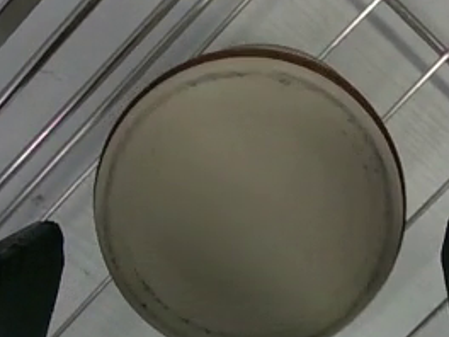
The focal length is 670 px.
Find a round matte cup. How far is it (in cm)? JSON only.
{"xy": [250, 179], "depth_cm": 13.4}
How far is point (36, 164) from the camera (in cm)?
24.9
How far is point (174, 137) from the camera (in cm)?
13.3
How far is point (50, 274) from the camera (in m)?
0.149
